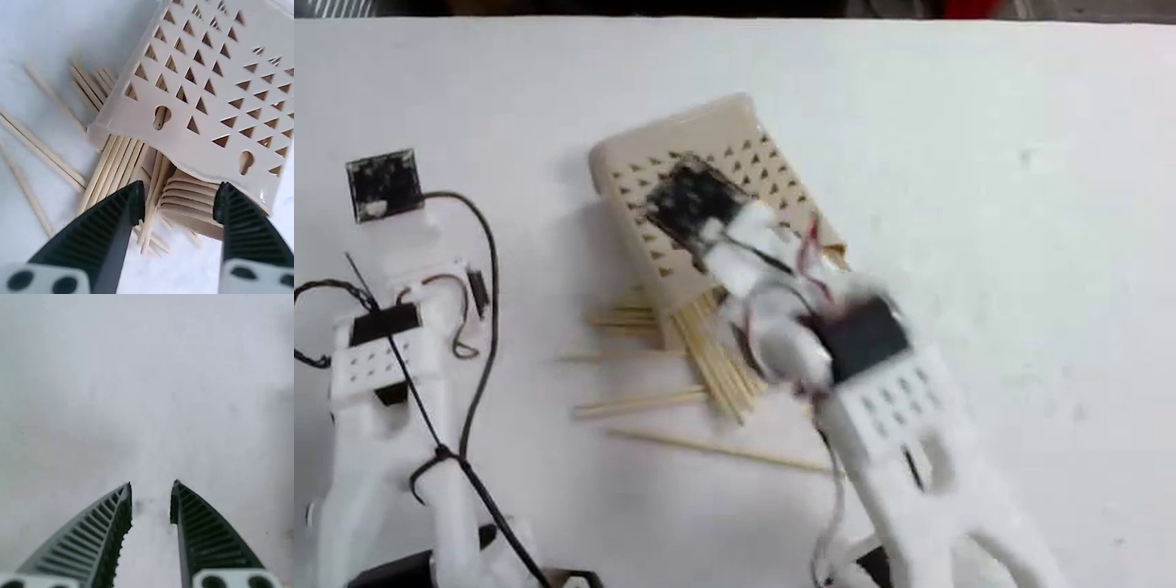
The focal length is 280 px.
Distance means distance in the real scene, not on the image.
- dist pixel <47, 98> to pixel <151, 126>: 12 cm
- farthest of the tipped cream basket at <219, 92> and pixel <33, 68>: pixel <33, 68>
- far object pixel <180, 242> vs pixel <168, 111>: pixel <180, 242>
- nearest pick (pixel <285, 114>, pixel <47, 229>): pixel <285, 114>
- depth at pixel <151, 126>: 18 cm
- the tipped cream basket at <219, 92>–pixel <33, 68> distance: 17 cm
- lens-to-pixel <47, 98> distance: 25 cm
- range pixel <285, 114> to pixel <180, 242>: 15 cm
